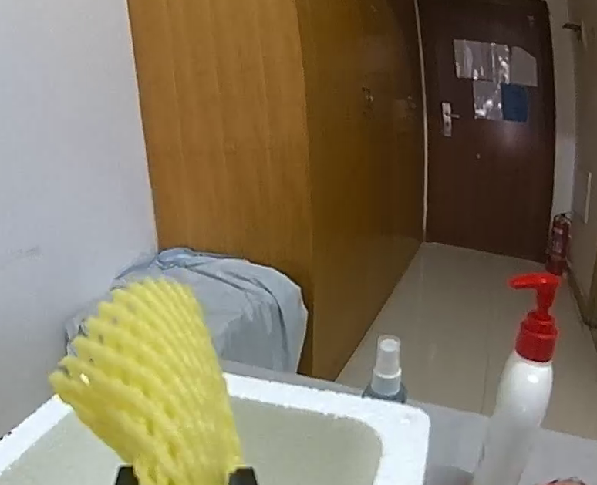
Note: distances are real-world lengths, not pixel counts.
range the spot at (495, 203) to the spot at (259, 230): 265 centimetres
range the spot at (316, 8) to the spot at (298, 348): 107 centimetres
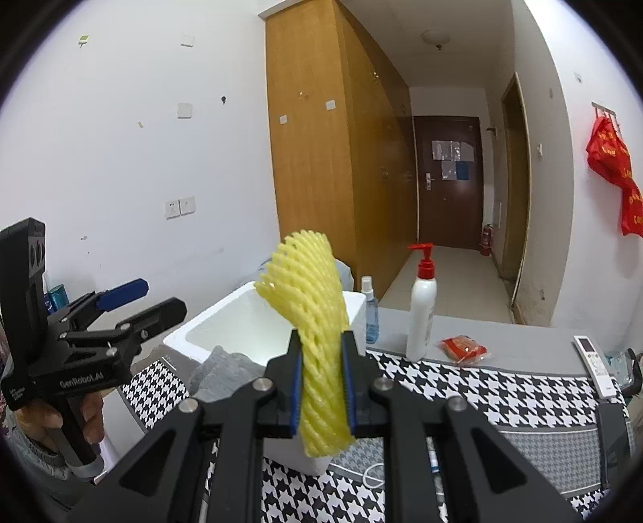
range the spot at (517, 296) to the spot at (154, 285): 256 centimetres
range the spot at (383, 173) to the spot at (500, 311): 156 centimetres
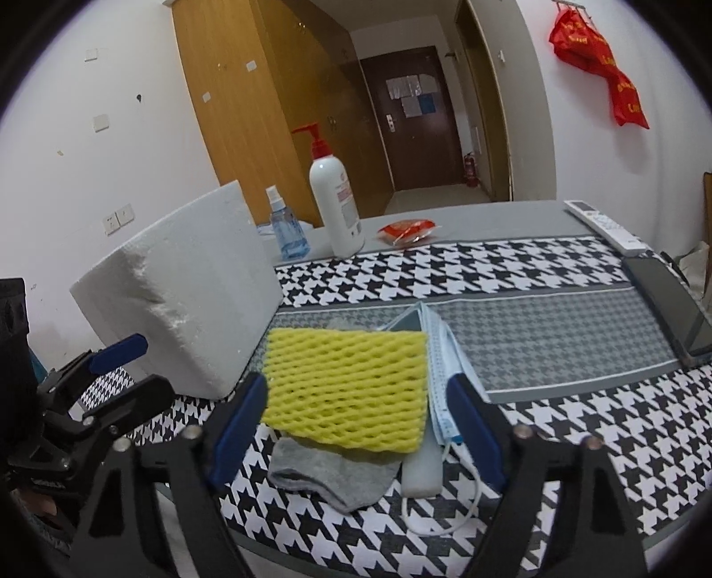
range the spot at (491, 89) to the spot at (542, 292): 261 centimetres
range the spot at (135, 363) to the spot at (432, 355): 29 centimetres
